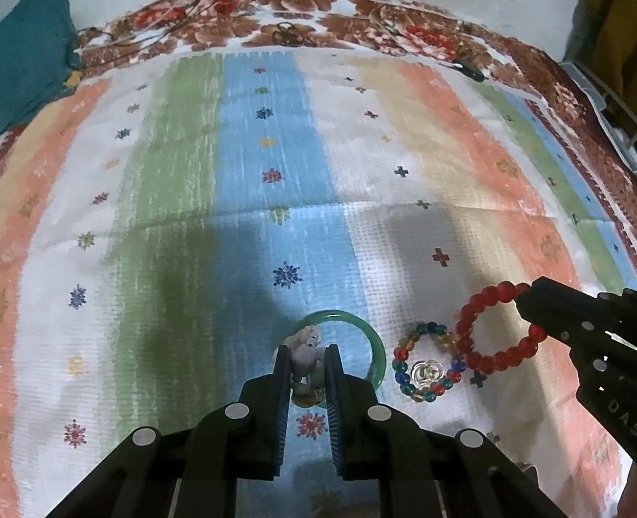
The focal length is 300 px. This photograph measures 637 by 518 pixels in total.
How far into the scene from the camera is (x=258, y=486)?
6.07 inches

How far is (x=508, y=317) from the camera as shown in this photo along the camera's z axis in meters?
0.246

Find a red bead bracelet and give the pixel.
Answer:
[492, 329]

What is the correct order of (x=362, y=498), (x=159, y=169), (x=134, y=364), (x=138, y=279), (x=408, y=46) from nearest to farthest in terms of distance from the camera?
(x=362, y=498) < (x=134, y=364) < (x=138, y=279) < (x=159, y=169) < (x=408, y=46)

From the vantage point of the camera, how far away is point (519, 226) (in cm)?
31.0

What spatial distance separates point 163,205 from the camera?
0.258 meters

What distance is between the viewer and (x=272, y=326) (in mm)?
217

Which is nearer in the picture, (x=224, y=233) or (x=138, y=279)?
(x=138, y=279)

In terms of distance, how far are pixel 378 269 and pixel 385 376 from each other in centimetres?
8.9

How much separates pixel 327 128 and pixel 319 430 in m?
0.321

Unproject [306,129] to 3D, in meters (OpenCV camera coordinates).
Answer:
(-0.014, -0.154, 0.336)

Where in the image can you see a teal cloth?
(8, 87)

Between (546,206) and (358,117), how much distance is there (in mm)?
303

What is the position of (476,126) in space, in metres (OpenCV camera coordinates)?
(0.265, -0.226, 0.420)

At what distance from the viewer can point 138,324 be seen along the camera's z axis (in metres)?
0.198

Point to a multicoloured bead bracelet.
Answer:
(426,361)

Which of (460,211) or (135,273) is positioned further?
(460,211)

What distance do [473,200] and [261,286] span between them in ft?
0.843

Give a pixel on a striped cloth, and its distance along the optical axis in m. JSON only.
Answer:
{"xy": [203, 204], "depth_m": 0.263}

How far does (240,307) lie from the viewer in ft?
0.726

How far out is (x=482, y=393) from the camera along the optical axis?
20.6 cm
